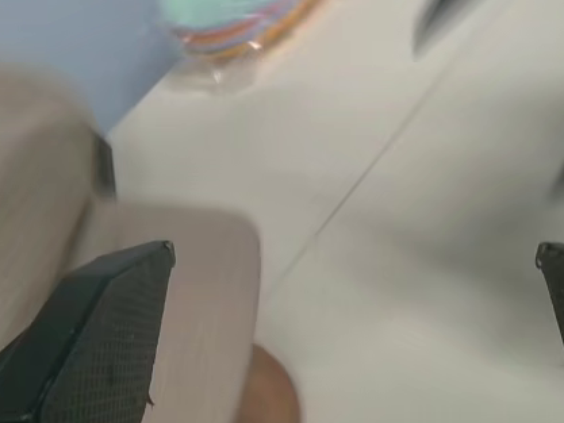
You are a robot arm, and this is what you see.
Ranking pixel (x=139, y=407) and pixel (x=15, y=377) by depth, the farther comes out as pixel (x=139, y=407).
Pixel (x=459, y=96) appears at a camera distance of 390 mm.
The direct distance between pixel (x=459, y=96) and pixel (x=15, y=377) works out to 380 mm.
Depth comparison of pixel (x=68, y=312) and pixel (x=463, y=91): the farther is pixel (x=463, y=91).
The distance from the camera to pixel (x=447, y=88) is 402 mm.
The camera sees pixel (x=407, y=123) at a depth of 404 mm.
The segment joining pixel (x=139, y=407) and pixel (x=447, y=88) has a length of 372 mm.
